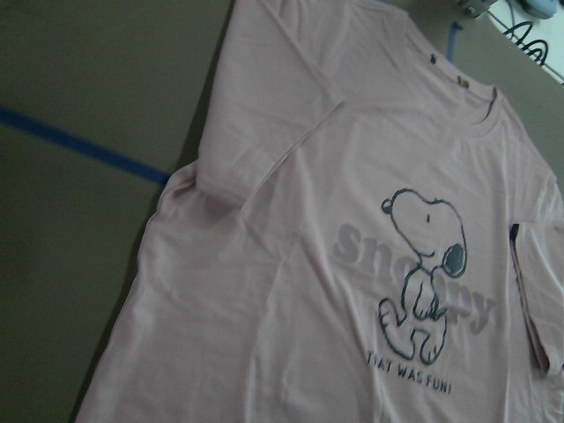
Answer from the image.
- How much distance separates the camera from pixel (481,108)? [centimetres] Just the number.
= 50
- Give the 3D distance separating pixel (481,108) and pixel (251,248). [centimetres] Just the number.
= 36
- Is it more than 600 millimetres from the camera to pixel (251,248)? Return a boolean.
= False
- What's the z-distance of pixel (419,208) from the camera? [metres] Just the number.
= 0.41
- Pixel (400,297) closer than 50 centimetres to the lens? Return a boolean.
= True
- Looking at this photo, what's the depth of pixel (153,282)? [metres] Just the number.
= 0.27
